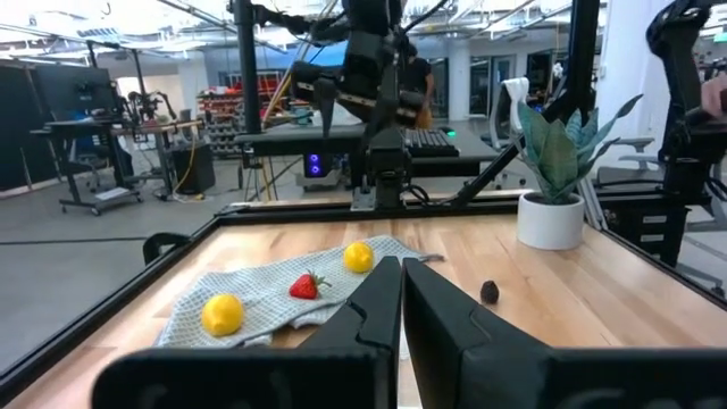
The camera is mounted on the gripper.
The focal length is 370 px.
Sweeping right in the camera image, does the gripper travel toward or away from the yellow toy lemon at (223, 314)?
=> away from
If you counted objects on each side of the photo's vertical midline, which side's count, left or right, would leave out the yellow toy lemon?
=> right
